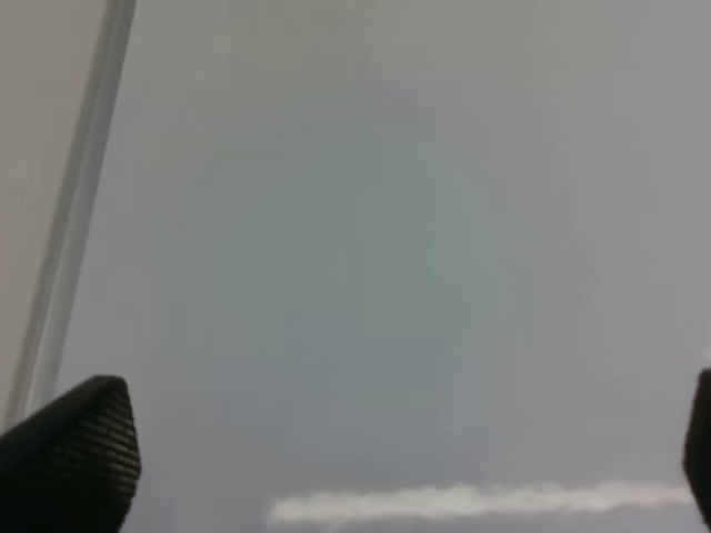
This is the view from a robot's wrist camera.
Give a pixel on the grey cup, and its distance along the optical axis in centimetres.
I'd need a view that shows the grey cup, and this one doesn't.
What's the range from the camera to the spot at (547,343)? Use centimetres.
The camera is separated from the spot at (547,343) by 38.6 cm.
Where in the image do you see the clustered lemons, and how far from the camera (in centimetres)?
The camera can't see the clustered lemons from here.
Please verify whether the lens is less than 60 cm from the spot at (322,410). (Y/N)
Y
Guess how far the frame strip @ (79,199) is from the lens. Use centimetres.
Relative to the camera, the frame strip @ (79,199) sits at a depth of 43.0 cm.
